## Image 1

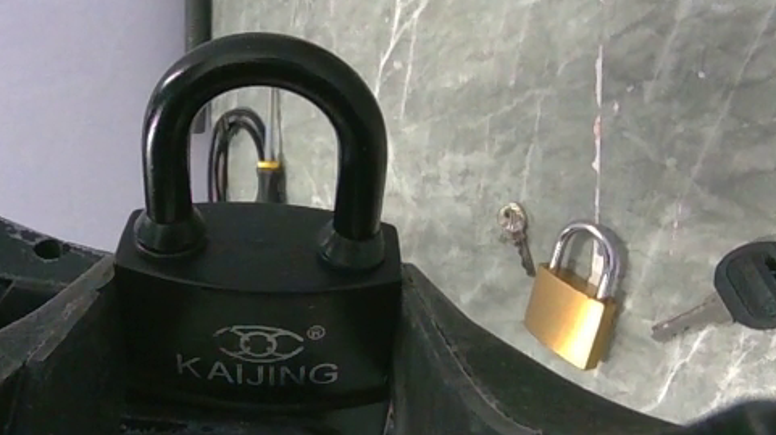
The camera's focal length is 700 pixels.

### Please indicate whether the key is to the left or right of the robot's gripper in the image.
right

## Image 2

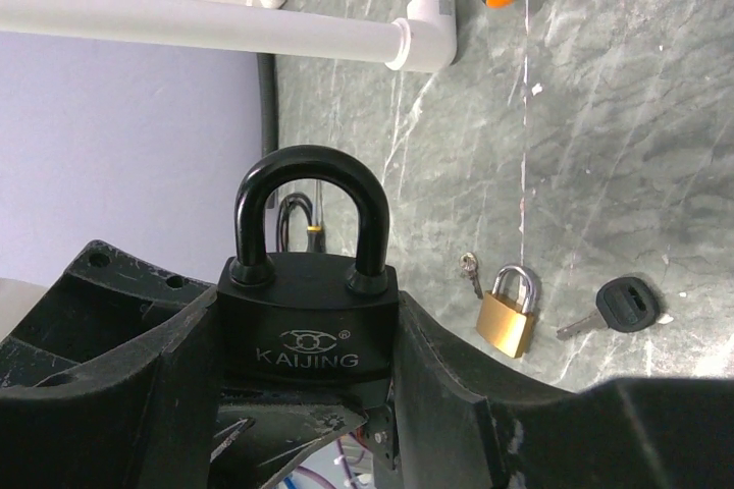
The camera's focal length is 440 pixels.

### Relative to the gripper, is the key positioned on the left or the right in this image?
right

